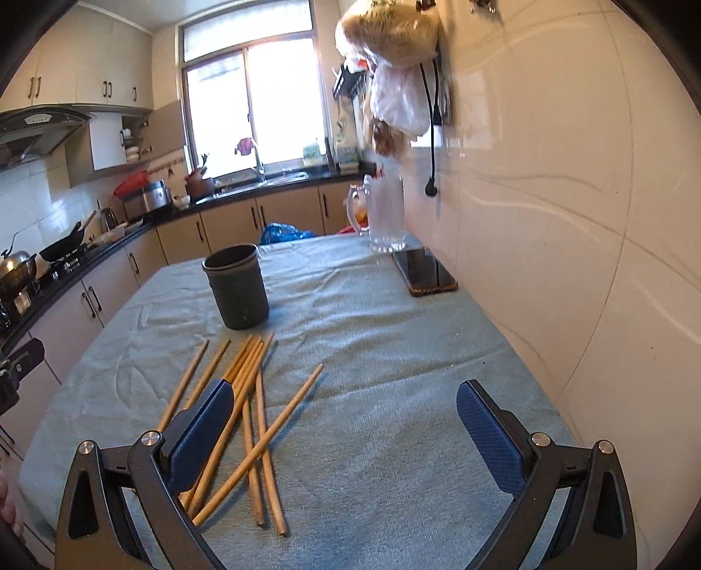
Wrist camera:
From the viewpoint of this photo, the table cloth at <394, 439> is 20.5 cm away.
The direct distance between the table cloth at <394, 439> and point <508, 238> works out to 41.7 cm.
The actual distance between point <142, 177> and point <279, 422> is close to 223.8 cm.
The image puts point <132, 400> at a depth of 24.6 cm.
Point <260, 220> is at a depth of 147.7 cm.
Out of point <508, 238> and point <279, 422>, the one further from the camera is point <508, 238>.
